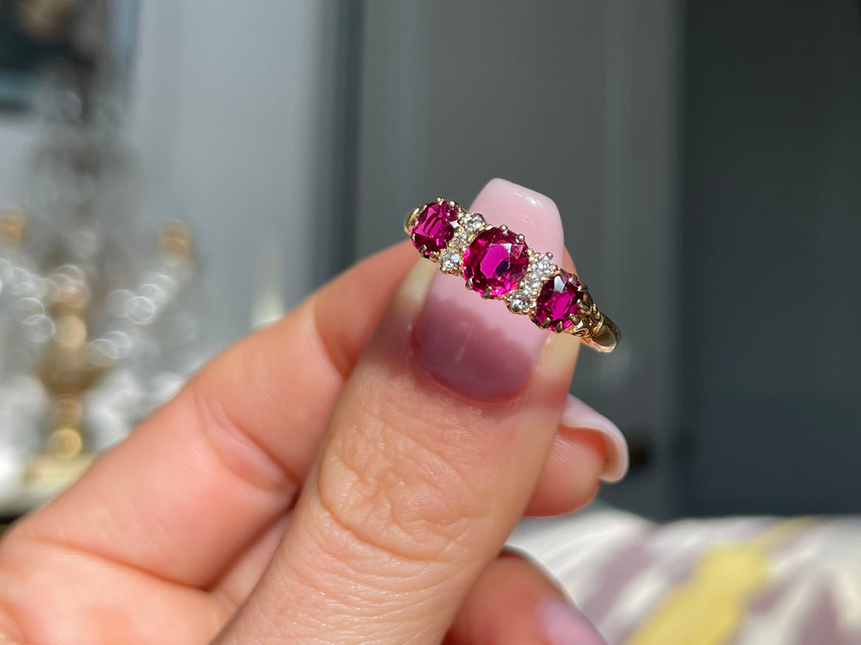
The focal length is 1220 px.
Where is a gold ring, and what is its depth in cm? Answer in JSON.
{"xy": [508, 272], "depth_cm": 9.7}
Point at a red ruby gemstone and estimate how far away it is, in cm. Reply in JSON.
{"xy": [494, 263], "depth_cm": 9.7}
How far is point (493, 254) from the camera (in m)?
0.096
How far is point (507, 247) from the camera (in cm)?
9.7
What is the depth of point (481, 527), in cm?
10.4
